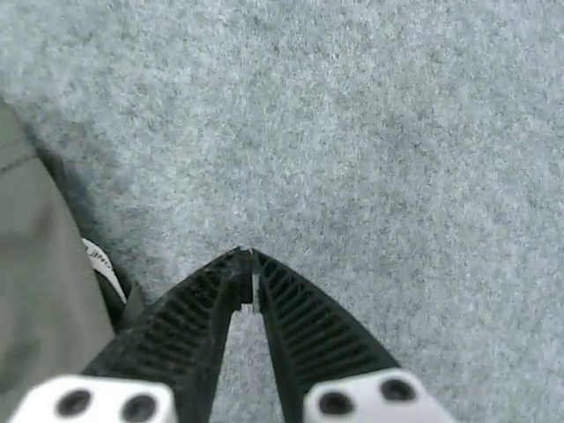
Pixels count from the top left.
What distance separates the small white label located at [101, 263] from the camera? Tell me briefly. Roughly 15.8 cm.
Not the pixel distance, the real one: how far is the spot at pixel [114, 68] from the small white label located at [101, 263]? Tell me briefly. It comes to 8.1 cm.
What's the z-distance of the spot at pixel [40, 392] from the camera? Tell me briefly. It's 7.3 cm away.
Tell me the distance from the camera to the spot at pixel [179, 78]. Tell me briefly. I'd say 17.7 cm.
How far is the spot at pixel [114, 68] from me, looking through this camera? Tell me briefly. Roughly 16.9 cm.
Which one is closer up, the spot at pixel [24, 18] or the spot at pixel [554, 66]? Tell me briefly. That's the spot at pixel [24, 18].
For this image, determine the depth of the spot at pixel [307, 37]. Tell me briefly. Maybe 19.8 cm.
